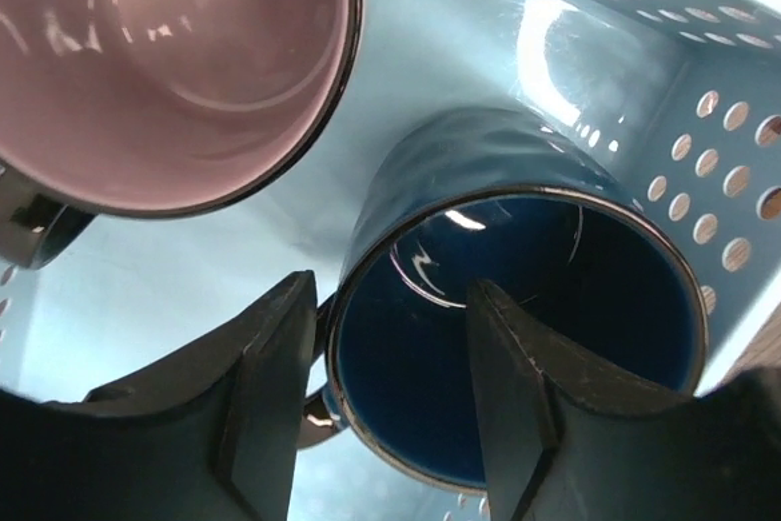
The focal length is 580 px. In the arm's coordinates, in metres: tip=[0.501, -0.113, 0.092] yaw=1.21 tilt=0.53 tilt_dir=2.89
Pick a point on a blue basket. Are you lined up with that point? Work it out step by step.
Blue basket: at (660, 63)
Going straight down, the gripper lands at: (399, 200)
Error right in the image ≈ 0.087 m
Error up in the image ≈ 0.050 m
Image right, in the arm's axes = (cos(yaw), sin(yaw)) = (cos(1.21), sin(1.21)) = (0.353, 0.936)
Image up, in the arm's axes = (-sin(yaw), cos(yaw)) = (-0.936, 0.353)
Move = error right × image right + error up × image up = 0.087 × (0.353, 0.936) + 0.050 × (-0.936, 0.353) = (-0.016, 0.099) m
Goal = tip + move = (0.501, -0.113) + (-0.016, 0.099) = (0.485, -0.014) m
Length of the move = √((-0.016)² + 0.099²) = 0.100 m
Lined up (within 0.02 m)? 0.100 ≥ 0.02, so no
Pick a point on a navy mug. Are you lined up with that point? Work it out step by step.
Navy mug: at (593, 303)
Going straight down, the gripper lands at: (399, 200)
Error right in the image ≈ 0.063 m
Error up in the image ≈ -0.020 m
Image right, in the arm's axes = (cos(yaw), sin(yaw)) = (cos(1.21), sin(1.21)) = (0.353, 0.936)
Image up, in the arm's axes = (-sin(yaw), cos(yaw)) = (-0.936, 0.353)
Move = error right × image right + error up × image up = 0.063 × (0.353, 0.936) + (-0.020) × (-0.936, 0.353) = (0.041, 0.052) m
Goal = tip + move = (0.501, -0.113) + (0.041, 0.052) = (0.542, -0.061) m
Length of the move = √(0.041² + 0.052²) = 0.066 m
Lined up (within 0.02 m)? 0.066 ≥ 0.02, so no
